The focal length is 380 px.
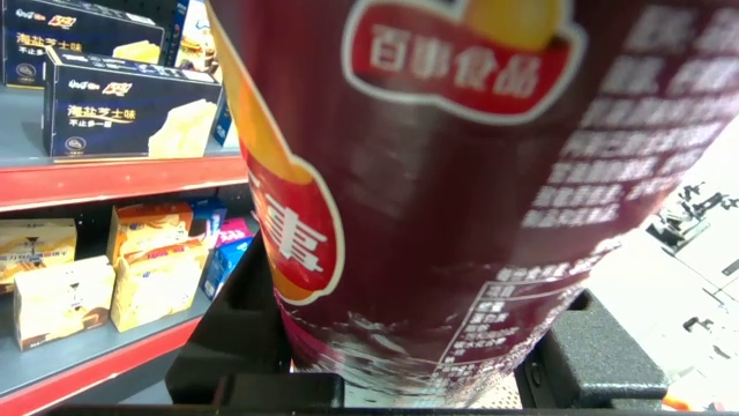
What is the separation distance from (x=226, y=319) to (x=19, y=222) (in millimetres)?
679

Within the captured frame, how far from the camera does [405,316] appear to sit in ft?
0.20

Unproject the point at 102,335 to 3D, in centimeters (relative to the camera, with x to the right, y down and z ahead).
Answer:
(-45.5, 22.3, 65.4)

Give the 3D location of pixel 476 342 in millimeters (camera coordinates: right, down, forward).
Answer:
(19, 23, 65)

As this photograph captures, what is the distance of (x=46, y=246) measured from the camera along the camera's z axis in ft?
1.93

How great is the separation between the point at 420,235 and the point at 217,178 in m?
0.50

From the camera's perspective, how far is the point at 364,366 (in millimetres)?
73

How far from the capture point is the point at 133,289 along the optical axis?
2.029 ft

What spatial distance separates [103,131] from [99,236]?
1.279 ft

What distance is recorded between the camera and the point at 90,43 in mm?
449

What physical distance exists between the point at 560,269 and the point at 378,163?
0.03 m

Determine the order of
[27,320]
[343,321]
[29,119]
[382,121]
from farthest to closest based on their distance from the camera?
[27,320] > [29,119] > [343,321] > [382,121]

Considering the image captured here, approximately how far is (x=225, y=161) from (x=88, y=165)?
0.16 metres

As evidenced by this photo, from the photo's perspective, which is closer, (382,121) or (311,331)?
(382,121)

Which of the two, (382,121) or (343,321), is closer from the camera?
(382,121)

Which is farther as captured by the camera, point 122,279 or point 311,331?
point 122,279

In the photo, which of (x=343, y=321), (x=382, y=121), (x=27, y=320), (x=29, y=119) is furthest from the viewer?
(x=27, y=320)

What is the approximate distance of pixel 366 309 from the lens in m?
0.06

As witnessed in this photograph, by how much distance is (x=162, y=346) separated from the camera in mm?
700

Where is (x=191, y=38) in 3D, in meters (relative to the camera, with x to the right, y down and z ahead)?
(-0.244, -0.236, 0.530)

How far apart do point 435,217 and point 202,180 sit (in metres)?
0.49

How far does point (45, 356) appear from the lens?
605mm

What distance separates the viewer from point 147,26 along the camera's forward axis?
0.48 metres
